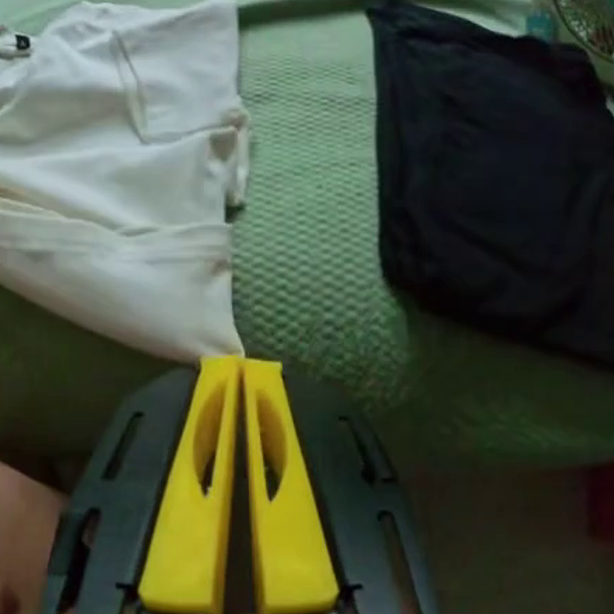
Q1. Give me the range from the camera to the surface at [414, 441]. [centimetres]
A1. 26

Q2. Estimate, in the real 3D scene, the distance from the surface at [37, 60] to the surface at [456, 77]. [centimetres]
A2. 41

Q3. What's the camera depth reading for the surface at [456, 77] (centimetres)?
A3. 35

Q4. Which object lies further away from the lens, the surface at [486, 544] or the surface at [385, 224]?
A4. surface at [486, 544]

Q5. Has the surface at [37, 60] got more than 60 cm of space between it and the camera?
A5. No

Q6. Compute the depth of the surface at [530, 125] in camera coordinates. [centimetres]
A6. 35

